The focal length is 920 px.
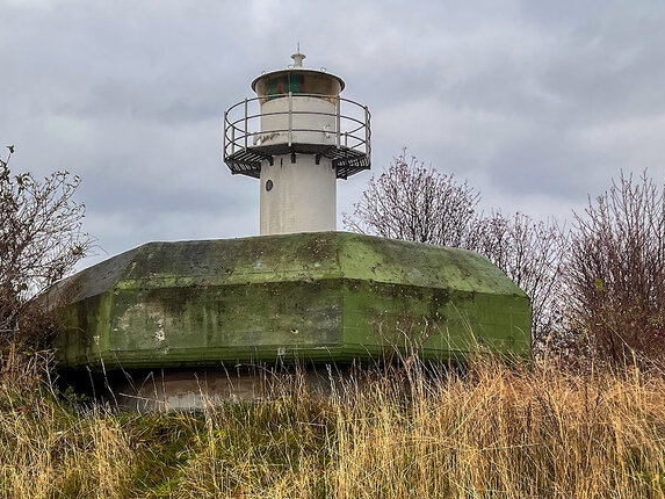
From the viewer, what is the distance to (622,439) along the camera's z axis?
489 cm

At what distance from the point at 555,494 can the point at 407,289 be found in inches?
110

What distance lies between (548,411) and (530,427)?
0.24 m

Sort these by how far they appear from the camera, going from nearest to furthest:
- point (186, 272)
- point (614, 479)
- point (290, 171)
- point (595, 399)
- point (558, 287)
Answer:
point (614, 479) < point (595, 399) < point (186, 272) < point (290, 171) < point (558, 287)

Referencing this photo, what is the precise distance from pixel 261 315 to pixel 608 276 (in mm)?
10850

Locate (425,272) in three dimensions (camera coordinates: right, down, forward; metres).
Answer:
(0.73, 0.19, 7.35)

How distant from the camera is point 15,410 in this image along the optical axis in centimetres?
642

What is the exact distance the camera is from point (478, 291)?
754 centimetres

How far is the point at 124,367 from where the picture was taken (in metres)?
7.20

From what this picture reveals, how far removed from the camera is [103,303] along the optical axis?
7.17 metres

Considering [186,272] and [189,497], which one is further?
[186,272]

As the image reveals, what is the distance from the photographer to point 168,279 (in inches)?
282

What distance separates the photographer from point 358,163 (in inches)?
571

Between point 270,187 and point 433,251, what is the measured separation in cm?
678

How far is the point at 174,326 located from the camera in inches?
277

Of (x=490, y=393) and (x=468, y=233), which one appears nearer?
(x=490, y=393)

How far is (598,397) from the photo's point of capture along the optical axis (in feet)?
17.8

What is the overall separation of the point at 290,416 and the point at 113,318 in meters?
1.79

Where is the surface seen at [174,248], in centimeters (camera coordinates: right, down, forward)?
(-129, 0, 742)

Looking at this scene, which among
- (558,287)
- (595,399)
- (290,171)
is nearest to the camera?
(595,399)

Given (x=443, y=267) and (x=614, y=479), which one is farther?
(x=443, y=267)

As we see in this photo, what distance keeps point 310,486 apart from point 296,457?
699 mm

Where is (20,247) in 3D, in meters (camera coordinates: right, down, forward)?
(-2.77, -0.01, 8.00)
